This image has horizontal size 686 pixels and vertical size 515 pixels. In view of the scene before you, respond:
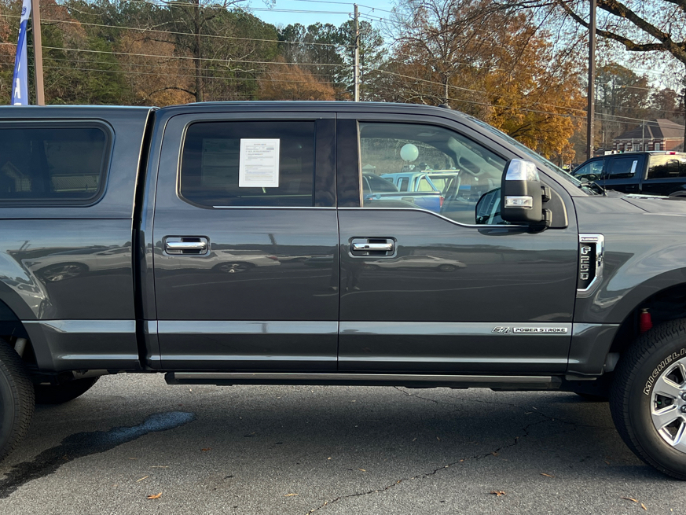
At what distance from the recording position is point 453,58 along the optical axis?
27328 mm

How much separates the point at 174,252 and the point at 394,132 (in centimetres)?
136

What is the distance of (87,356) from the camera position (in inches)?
183

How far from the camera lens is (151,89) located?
5024 cm

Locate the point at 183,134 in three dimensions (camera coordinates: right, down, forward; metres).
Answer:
(-0.88, -0.68, 4.71)

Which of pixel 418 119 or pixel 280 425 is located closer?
pixel 418 119

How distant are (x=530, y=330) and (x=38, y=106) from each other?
2854mm

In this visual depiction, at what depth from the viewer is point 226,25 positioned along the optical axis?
51365 mm

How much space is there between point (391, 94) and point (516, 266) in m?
49.7

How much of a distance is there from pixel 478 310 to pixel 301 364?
99 cm

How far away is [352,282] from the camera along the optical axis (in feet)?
14.9

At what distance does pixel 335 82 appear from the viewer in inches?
2755

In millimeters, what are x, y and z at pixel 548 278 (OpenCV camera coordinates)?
(1067, 112, 4570)

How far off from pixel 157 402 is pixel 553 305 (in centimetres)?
314

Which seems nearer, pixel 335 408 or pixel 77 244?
pixel 77 244

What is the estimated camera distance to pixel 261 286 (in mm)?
4561

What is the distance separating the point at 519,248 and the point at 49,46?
160 ft

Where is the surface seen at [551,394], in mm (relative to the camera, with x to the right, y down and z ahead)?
(1559, 1030, 6559)

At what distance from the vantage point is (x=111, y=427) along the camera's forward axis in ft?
18.6

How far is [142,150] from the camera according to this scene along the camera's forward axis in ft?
15.4
